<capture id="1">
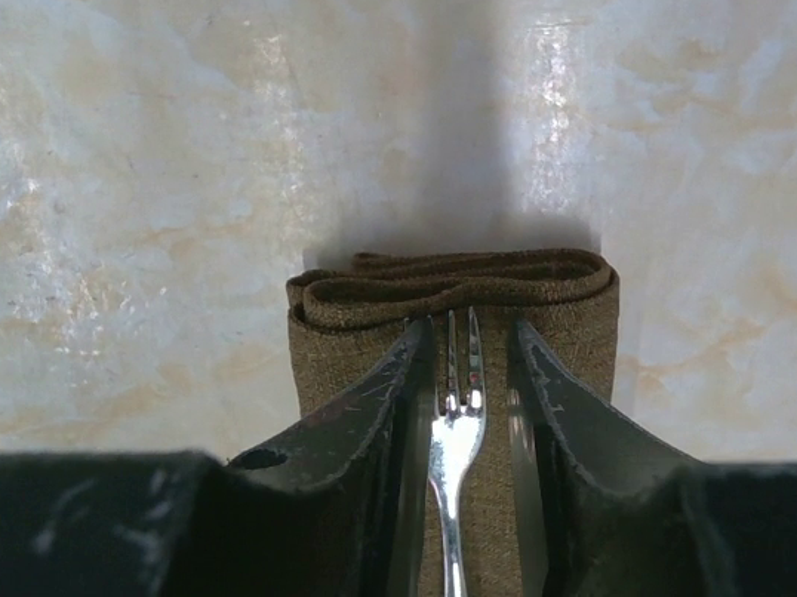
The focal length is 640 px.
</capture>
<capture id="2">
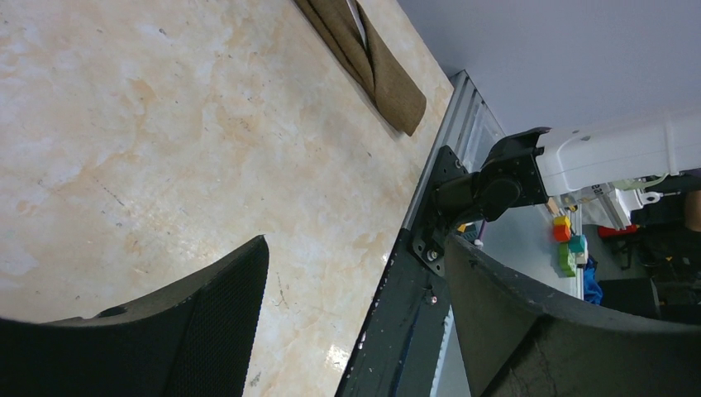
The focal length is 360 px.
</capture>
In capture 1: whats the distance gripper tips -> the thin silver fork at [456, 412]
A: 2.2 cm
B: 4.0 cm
A
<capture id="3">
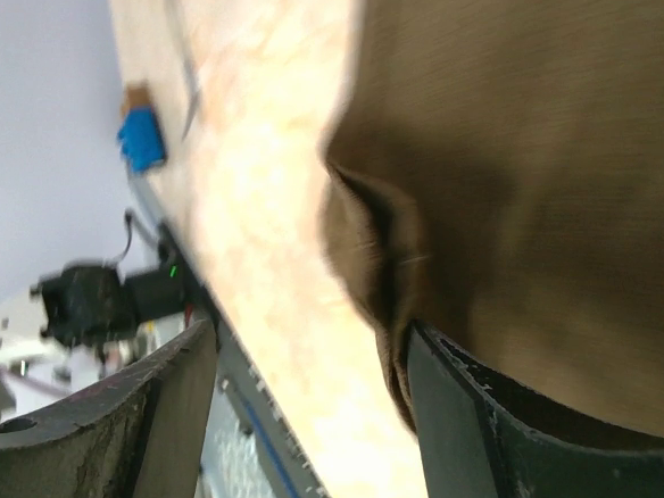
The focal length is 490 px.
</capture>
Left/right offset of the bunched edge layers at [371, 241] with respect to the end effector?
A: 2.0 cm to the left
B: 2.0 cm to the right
B
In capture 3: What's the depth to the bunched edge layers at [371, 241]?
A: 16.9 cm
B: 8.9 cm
A
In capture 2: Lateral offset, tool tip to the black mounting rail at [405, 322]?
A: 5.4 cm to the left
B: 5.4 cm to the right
B
